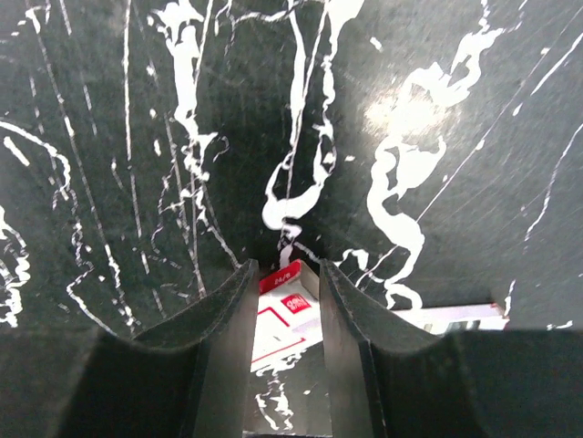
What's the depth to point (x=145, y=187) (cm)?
13.4

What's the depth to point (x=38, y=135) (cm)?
12.3

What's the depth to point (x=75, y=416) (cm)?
3.1

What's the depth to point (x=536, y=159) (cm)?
12.2

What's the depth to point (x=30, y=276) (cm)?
16.3

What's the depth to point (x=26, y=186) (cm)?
13.5

